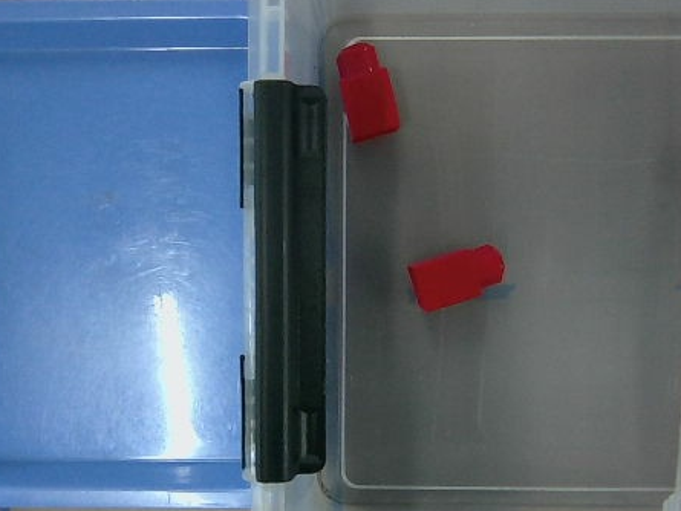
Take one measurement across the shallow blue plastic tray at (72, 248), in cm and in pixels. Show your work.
Actual span ≈ 33.3 cm
Opposite edges: (67, 1), (70, 505)
Span in the image = √((70 - 67)² + (505 - 1)²) = 504 px
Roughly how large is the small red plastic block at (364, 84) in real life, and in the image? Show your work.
Actual span ≈ 6.0 cm
Opposite edges: (355, 43), (377, 135)
Span in the image = √((377 - 355)² + (135 - 43)²) = 95 px
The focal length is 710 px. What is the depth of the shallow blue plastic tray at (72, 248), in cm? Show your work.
Depth = focal length × actual span / span in the image = 710 × 33.3 / 504 = 46.9 cm
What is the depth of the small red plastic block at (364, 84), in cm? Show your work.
Depth = focal length × actual span / span in the image = 710 × 6.0 / 95 = 44.8 cm
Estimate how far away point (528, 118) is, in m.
0.468
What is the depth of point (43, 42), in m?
0.469
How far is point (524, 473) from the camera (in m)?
0.489
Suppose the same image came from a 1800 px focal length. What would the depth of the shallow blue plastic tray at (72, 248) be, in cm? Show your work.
Depth = focal length × actual span / span in the image = 1800 × 33.3 / 504 = 118.9 cm
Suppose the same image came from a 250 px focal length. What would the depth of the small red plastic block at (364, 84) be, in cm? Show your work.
Depth = focal length × actual span / span in the image = 250 × 6.0 / 95 = 15.8 cm
